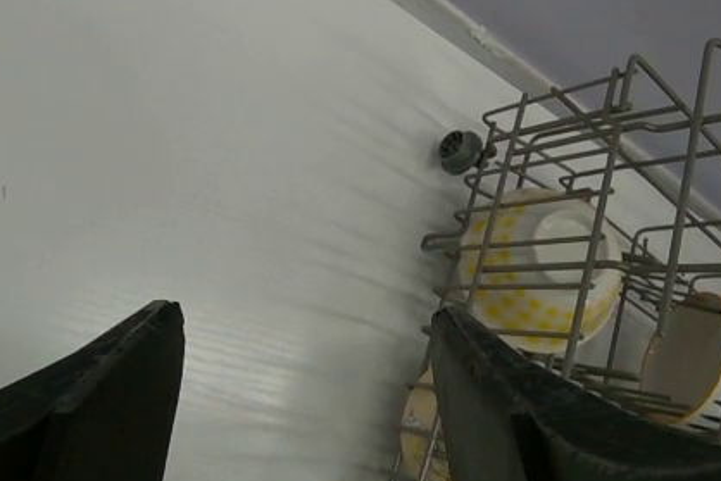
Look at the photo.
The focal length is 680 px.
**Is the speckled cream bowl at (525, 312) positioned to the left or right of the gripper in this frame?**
right

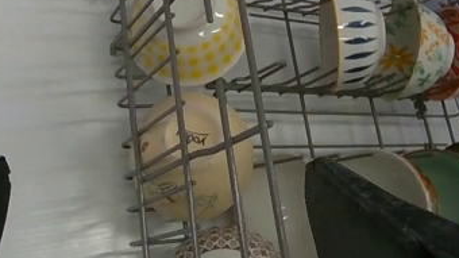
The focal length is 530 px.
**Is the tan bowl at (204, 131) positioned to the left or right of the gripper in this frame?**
right

